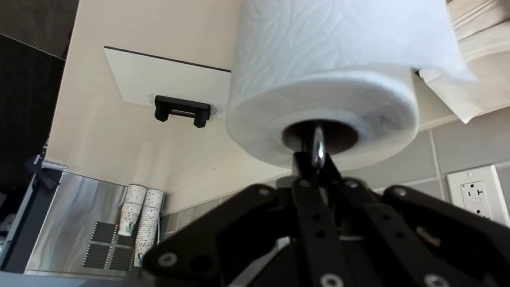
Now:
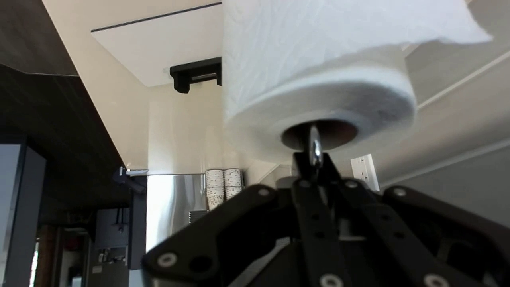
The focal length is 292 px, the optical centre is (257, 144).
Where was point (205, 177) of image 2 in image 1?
[126, 191]
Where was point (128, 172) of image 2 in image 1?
[43, 163]
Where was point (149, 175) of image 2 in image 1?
[64, 172]
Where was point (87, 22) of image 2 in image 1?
[103, 39]
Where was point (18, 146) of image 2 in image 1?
out of view
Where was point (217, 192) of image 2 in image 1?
[134, 209]
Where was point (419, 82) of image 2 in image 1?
hidden
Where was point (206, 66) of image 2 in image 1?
[188, 106]
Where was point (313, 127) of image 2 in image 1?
moved
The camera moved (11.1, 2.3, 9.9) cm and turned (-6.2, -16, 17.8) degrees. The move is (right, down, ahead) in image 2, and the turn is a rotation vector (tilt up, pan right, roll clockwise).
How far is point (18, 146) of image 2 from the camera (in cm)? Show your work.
In image 1: out of view, so can't triangulate
Estimated depth ≈ 275.3 cm
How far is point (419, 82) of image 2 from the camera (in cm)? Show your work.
In image 1: hidden, so can't triangulate
Estimated depth ≈ 49.5 cm
